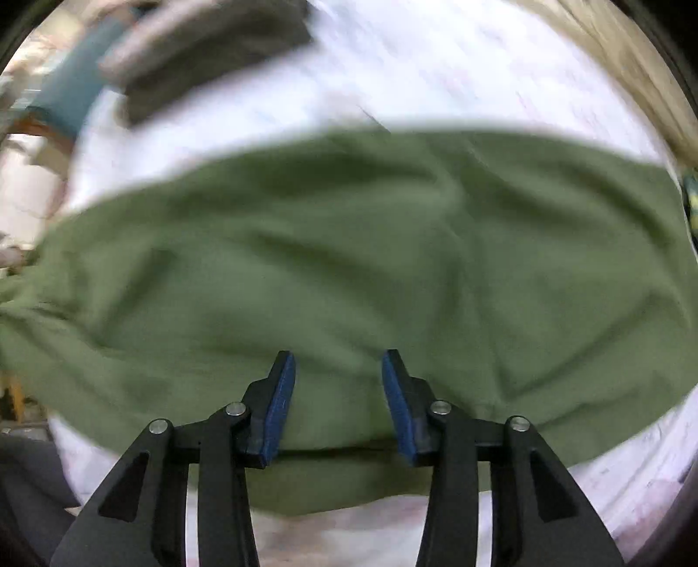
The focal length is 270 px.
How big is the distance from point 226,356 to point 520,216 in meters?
0.192

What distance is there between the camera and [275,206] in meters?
0.155

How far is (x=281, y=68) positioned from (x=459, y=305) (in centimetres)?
30.7

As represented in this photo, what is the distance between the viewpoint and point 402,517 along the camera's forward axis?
0.103 meters

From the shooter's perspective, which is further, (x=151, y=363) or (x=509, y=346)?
(x=151, y=363)

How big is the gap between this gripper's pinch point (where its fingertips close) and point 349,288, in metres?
0.038

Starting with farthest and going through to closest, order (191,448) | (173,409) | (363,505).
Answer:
(173,409)
(363,505)
(191,448)

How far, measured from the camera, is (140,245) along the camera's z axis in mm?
168

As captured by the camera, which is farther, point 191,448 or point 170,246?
point 170,246

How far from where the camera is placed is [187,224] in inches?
6.58

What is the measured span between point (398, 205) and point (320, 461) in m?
0.150

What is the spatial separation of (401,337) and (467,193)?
95 millimetres

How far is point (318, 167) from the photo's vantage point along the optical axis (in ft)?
0.507

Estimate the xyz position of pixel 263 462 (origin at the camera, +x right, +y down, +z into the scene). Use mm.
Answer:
(-22, 51, 65)

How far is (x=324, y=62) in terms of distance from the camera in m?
0.213

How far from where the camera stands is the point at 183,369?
0.472ft

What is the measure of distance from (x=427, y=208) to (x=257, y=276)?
0.105 m

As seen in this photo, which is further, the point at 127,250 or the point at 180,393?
the point at 127,250

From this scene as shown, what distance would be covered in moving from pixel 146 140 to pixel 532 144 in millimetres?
415

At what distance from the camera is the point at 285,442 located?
126 mm

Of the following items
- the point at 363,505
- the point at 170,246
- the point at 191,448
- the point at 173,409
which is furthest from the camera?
the point at 170,246

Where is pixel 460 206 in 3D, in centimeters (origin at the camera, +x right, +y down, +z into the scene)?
(7.1, -4.8, 14.0)

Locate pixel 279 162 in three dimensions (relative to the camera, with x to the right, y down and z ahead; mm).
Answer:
(-38, -82, 158)

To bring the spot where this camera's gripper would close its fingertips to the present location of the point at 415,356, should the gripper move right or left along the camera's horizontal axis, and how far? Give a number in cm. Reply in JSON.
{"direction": "right", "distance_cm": 3.7}

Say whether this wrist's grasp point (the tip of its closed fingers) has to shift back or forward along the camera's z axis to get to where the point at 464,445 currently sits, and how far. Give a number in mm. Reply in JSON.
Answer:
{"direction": "back", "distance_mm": 69}

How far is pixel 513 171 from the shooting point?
13.7 centimetres

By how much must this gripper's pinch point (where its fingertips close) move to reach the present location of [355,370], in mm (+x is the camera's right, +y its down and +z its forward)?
(7, 4, 3)
